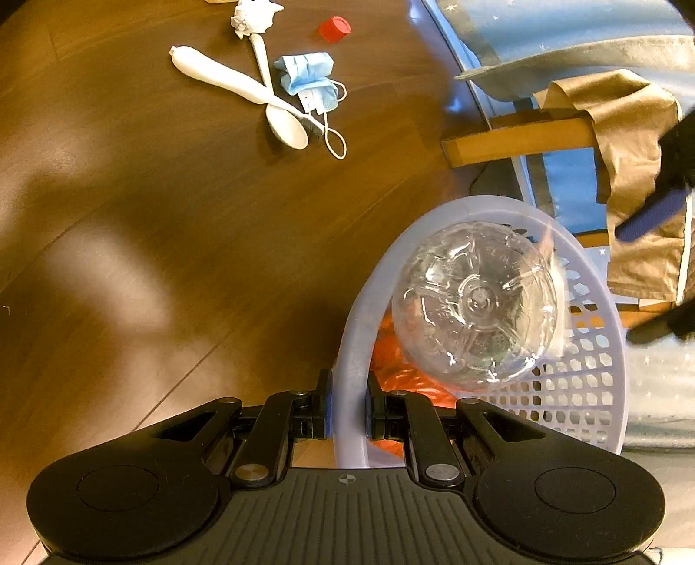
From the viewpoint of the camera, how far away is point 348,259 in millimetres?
351

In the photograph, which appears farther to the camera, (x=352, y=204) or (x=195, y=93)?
(x=352, y=204)

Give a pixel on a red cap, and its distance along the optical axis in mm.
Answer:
[333,28], 308 mm

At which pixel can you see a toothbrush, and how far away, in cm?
(219,75), 22.4 cm

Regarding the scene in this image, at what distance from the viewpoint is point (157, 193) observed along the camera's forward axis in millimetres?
212

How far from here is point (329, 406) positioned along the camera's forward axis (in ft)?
0.362

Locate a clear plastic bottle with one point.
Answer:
(473, 304)

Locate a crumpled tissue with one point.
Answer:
[252, 17]

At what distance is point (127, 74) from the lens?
178mm

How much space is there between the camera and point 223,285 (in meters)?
0.254

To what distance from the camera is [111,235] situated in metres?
0.189

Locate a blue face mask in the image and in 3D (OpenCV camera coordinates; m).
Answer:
[308,75], at (-0.034, -0.221, 0.267)

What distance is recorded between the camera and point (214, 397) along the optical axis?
9.62 inches

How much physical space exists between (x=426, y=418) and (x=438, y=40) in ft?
2.745

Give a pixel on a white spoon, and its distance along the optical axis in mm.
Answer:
[287, 128], 275 mm

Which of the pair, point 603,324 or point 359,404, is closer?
point 359,404

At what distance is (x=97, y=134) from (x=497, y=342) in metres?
0.305

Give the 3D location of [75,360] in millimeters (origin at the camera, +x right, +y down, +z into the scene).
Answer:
(-190, 45, 168)

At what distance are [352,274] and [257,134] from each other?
0.180m

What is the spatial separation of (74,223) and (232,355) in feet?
0.555

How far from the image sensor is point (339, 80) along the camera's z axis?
0.344 m

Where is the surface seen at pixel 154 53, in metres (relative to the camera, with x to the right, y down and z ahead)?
(-0.170, -0.220, 0.190)

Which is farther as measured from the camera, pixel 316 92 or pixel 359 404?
pixel 316 92
